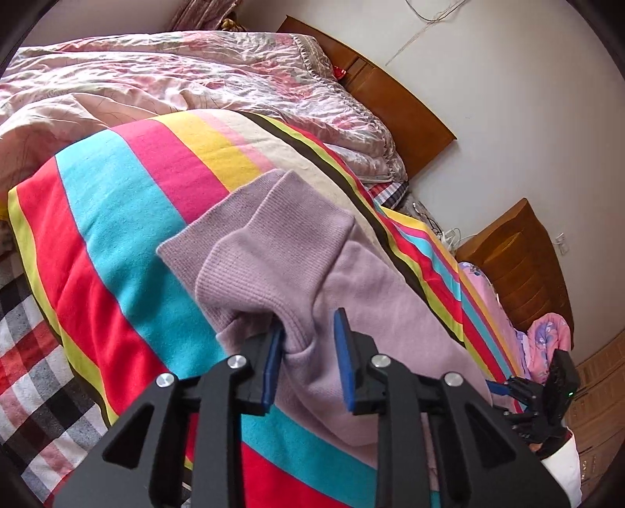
The estimated depth of the striped blanket @ [117, 219] from the camera is 0.114 metres.
The estimated depth of pixel [409, 156] from the camera is 1.374 metres.
The estimated depth of pixel [477, 128] from the camera is 1.100 metres.
The estimated depth of pixel [218, 111] from the camera is 0.241 metres.
